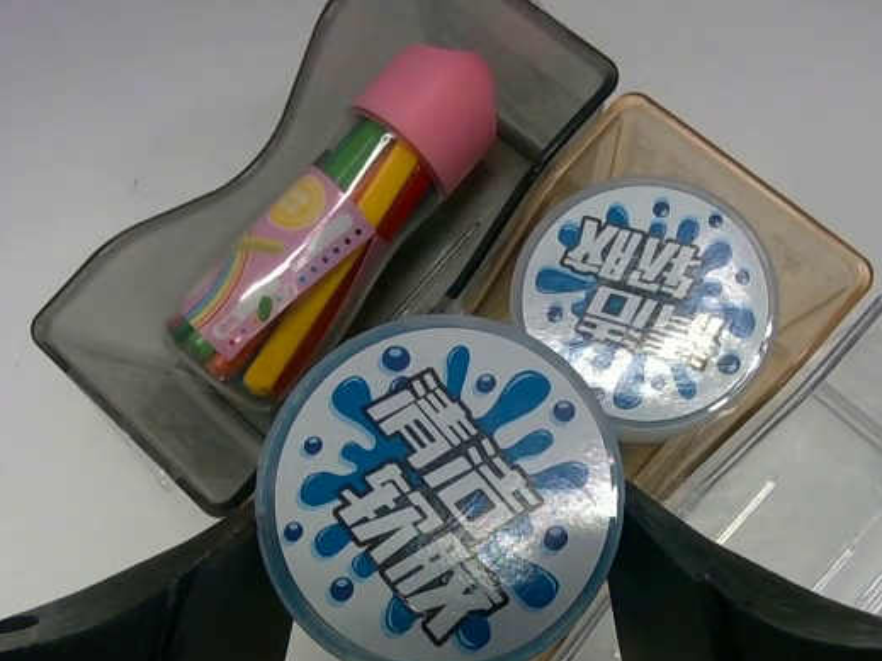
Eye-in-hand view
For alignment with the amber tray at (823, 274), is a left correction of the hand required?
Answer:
No
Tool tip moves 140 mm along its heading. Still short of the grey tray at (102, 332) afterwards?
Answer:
No
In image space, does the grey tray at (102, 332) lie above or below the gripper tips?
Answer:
Above
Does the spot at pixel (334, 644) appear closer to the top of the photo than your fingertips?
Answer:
No
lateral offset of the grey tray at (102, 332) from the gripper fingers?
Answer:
101 mm to the left
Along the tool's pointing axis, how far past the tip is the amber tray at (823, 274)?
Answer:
52 mm
